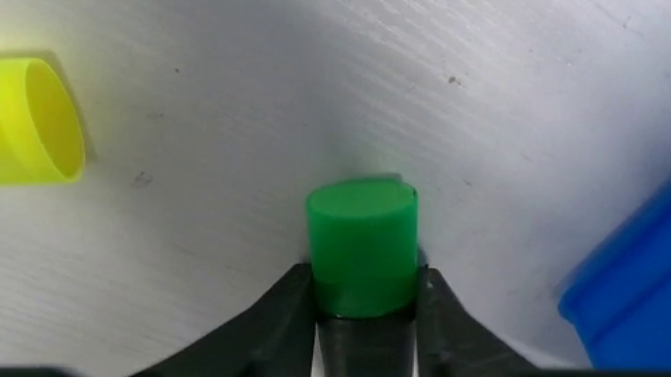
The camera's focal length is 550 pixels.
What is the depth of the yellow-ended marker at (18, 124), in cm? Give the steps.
Physical size ≈ 2.5 cm
Edge pixels: (18, 56), (18, 185)
Apparent size = 185 − 56 = 129 px
Distance = focal length × physical size / apparent size = 550 × 2.5 / 129 = 10.7 cm
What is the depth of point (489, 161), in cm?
13.4
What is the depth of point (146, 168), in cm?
12.7
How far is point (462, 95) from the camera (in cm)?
12.3
